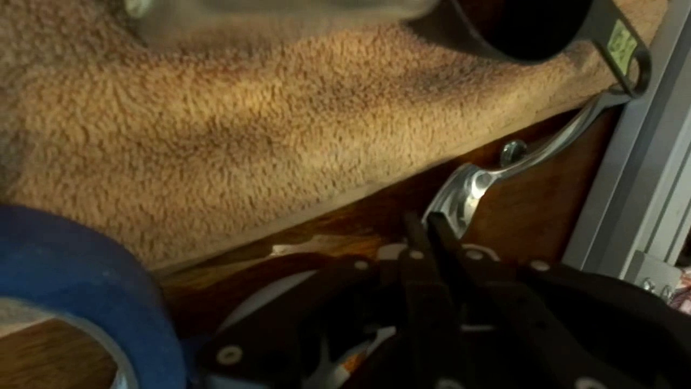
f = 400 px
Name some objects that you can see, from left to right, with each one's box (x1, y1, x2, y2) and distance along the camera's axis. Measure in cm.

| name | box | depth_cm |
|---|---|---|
| blue tape roll | [0, 206, 186, 389] | 9.5 |
| tan towel | [0, 0, 613, 269] | 12.5 |
| black measuring cup | [409, 0, 652, 97] | 17.0 |
| silver metal spoon | [423, 91, 631, 239] | 19.3 |

